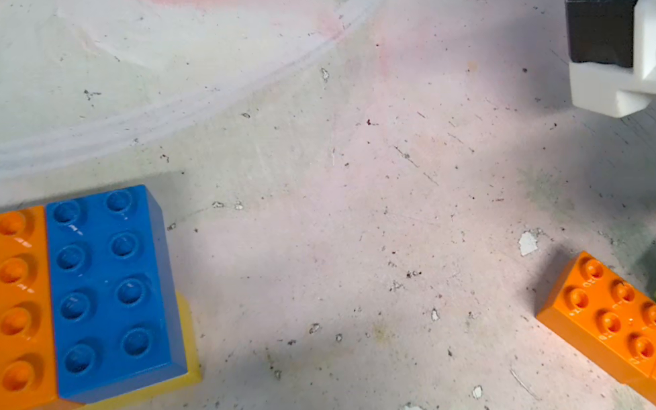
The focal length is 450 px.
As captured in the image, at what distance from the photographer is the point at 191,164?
0.228 meters

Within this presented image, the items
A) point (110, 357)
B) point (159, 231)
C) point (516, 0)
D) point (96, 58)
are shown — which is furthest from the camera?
point (516, 0)

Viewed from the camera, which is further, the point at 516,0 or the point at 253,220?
the point at 516,0

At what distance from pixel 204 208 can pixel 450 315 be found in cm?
11.9

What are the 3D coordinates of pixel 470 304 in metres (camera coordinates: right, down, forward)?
(0.065, 0.043, 0.195)

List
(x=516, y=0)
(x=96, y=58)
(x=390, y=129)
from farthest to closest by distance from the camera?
(x=516, y=0) > (x=96, y=58) > (x=390, y=129)

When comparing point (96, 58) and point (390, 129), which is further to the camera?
point (96, 58)

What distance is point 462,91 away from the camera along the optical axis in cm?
24.6

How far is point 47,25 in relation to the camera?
265mm

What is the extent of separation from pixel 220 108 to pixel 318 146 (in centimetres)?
5.1

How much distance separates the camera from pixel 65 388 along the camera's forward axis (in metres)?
0.151

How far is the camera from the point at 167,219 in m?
0.217

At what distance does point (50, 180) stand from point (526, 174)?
8.75 inches

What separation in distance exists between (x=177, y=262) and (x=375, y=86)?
0.127 metres

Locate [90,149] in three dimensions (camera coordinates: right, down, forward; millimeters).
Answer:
(-104, -22, 233)

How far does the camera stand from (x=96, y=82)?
0.817 feet

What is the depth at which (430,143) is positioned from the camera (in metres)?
0.231

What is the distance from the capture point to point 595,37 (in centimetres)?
15.5

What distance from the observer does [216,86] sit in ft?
0.812

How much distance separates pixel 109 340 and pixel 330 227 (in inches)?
3.69

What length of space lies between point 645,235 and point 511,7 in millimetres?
155

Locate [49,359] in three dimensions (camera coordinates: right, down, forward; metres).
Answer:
(-0.083, 0.045, 0.155)

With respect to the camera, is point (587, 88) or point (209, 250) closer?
point (587, 88)
